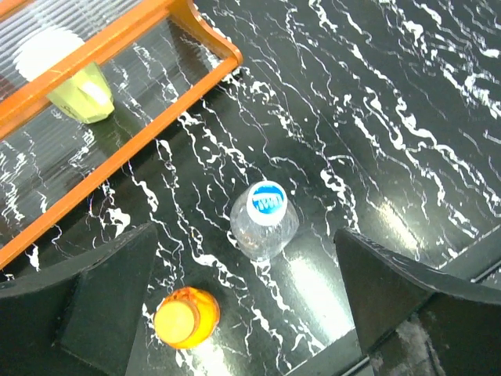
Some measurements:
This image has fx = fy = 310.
Q1. What is the 3D position of the bottle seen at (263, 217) relative to the camera, given as x, y, z in cm with axes x right, y down, z forward?
A1. (0.9, 2.0, 23.6)

